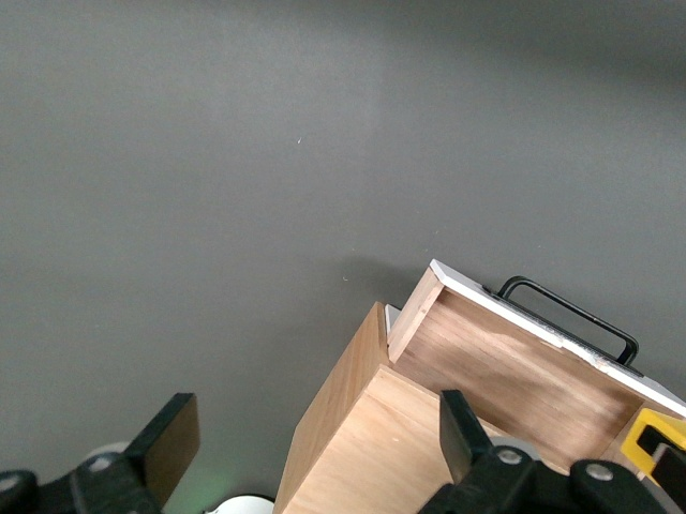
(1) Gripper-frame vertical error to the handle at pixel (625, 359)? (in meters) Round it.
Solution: Down: 0.07 m.
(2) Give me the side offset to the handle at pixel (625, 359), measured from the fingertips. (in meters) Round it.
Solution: Right: 0.32 m.
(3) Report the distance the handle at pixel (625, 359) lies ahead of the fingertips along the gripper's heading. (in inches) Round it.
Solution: 12 in.
